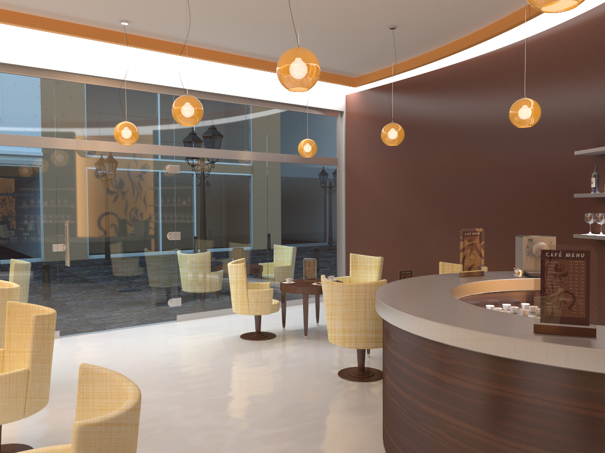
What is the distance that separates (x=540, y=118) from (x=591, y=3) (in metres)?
1.30

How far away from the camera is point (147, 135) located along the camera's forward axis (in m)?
7.58

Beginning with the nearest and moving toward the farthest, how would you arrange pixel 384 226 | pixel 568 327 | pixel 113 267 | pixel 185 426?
pixel 568 327, pixel 185 426, pixel 113 267, pixel 384 226

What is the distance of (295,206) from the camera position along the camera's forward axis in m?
9.16

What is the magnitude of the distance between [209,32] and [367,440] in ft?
17.6

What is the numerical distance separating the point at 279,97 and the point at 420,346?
21.8 ft

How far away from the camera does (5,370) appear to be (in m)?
3.81

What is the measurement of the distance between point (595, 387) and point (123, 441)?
6.23 feet

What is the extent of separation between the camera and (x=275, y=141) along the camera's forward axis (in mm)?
8888

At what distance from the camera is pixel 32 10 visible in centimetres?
603

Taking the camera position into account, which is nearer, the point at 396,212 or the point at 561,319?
the point at 561,319

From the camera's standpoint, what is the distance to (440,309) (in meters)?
3.01

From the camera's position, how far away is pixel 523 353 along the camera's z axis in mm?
2325

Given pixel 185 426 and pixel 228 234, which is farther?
pixel 228 234

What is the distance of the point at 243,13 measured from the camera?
6.16m

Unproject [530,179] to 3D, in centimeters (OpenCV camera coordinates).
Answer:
(282, -58, 647)

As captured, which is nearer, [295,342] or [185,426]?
[185,426]

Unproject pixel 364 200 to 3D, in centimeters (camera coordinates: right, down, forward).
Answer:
(110, -46, 935)

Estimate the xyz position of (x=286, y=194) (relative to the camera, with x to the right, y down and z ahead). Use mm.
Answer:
(-281, -556, 9049)

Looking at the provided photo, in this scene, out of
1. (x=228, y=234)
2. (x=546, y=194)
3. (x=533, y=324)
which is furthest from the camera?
(x=228, y=234)

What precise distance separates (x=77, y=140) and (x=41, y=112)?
0.53 meters

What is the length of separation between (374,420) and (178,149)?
17.0 ft

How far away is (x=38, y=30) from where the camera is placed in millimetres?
6371
